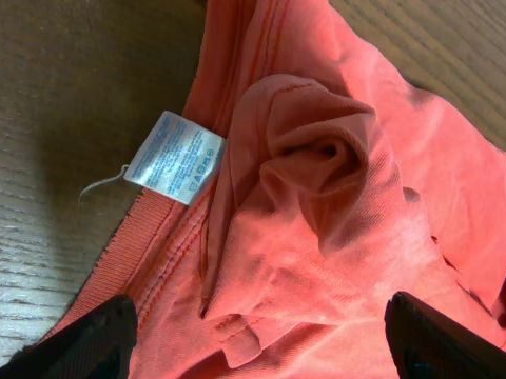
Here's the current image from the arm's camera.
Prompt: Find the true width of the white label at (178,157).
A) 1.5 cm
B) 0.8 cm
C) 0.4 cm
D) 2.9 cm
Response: D)

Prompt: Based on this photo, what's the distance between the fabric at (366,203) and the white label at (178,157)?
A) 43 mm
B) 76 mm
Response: B)

